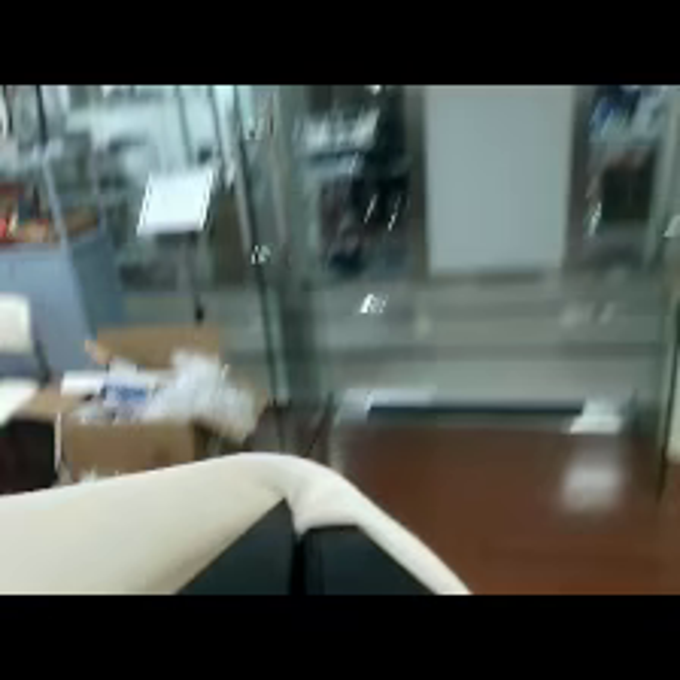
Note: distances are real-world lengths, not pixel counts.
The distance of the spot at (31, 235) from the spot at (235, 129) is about 0.92 m.
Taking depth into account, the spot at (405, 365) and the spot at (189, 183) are 1.22 m apart.
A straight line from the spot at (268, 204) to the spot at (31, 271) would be 0.99 m long.
